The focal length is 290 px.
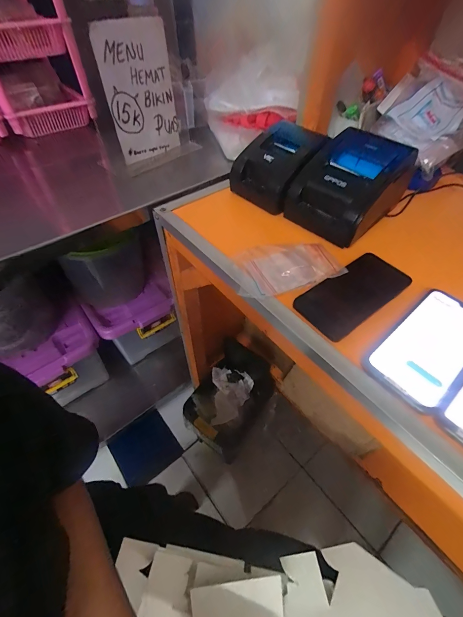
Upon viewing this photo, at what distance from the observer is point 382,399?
298mm

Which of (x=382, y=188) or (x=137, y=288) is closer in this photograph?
(x=382, y=188)

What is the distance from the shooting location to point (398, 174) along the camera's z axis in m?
0.420

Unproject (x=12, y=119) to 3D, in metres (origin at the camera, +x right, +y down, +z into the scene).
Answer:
(-0.500, -0.431, 0.656)

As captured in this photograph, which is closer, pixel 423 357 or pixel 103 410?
pixel 423 357

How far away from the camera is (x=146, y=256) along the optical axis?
1.016 metres

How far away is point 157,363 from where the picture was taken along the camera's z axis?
1.157 metres

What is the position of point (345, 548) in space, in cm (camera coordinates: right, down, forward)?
(16.0, 33.6, 40.2)

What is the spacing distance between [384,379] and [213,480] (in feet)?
2.900

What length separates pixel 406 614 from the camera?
0.335 meters

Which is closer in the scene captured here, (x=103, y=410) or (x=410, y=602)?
(x=410, y=602)

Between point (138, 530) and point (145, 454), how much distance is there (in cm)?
75.5

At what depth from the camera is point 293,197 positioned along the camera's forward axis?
462 mm

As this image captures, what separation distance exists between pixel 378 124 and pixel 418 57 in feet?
0.716

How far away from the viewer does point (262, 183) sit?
1.571ft

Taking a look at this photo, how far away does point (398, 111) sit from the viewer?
0.565m

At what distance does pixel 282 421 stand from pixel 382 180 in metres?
0.893

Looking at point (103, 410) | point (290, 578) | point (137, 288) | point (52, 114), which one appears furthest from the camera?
point (137, 288)

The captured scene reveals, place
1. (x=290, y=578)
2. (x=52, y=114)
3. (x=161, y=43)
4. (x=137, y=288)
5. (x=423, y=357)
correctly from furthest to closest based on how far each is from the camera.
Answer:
1. (x=137, y=288)
2. (x=52, y=114)
3. (x=161, y=43)
4. (x=290, y=578)
5. (x=423, y=357)

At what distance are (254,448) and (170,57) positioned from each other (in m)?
1.136

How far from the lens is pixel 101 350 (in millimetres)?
989

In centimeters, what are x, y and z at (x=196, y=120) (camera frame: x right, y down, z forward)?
(-8.7, -46.9, 71.8)

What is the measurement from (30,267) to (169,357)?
0.571 m
